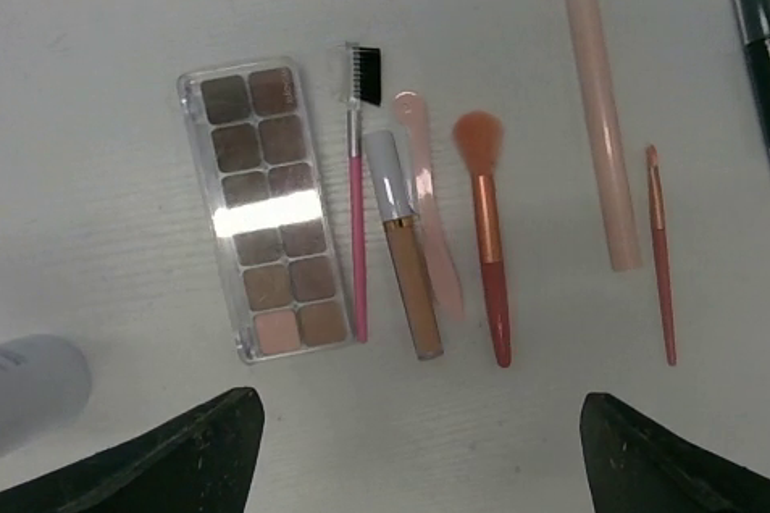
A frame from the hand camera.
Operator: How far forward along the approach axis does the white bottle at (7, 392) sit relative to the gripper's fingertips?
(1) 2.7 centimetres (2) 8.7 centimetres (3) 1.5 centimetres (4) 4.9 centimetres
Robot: 4
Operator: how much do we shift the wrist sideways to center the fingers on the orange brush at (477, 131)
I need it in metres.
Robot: 0.020 metres right
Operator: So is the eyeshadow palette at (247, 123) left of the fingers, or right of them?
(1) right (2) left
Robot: 2
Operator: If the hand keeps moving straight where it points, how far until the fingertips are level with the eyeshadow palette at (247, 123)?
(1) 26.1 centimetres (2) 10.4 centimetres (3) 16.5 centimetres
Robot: 3
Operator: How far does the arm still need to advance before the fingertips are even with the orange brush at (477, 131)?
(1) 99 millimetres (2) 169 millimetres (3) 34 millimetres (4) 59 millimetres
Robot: 2
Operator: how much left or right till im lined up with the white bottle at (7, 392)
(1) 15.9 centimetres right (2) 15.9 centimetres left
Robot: 2
